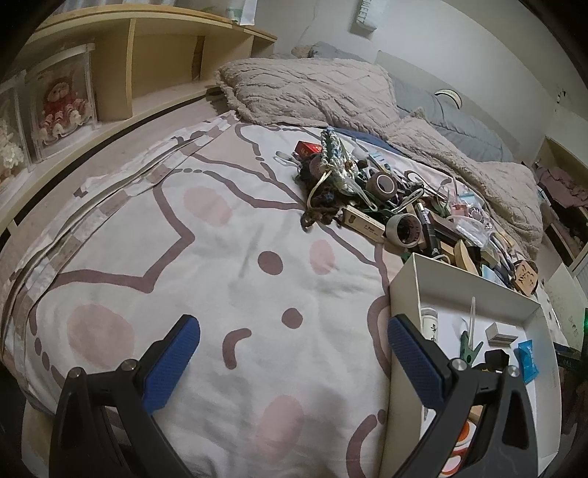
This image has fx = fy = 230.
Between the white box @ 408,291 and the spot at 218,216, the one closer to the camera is the white box @ 408,291.
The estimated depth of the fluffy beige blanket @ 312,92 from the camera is 504 millimetres.
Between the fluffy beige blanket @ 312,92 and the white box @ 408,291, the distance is 572 millimetres.
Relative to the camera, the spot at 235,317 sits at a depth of 156 millimetres.
